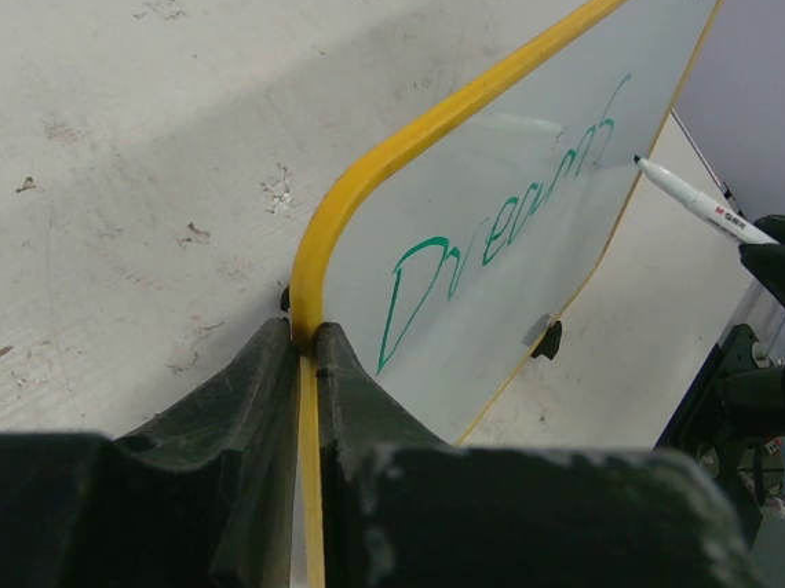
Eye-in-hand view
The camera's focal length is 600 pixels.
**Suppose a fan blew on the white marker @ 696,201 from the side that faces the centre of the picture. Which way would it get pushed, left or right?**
right

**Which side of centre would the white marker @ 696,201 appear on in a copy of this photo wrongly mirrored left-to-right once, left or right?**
left

